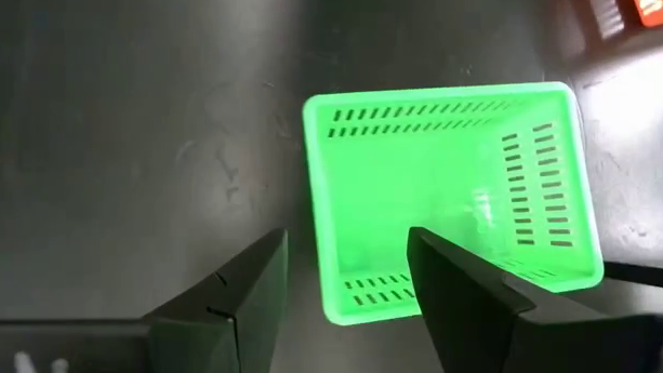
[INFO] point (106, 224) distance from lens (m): 0.206
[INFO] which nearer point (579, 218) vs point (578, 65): point (579, 218)
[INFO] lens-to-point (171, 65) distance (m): 0.221
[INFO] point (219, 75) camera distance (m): 0.225
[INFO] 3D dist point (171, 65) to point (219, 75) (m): 0.030
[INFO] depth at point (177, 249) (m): 0.211
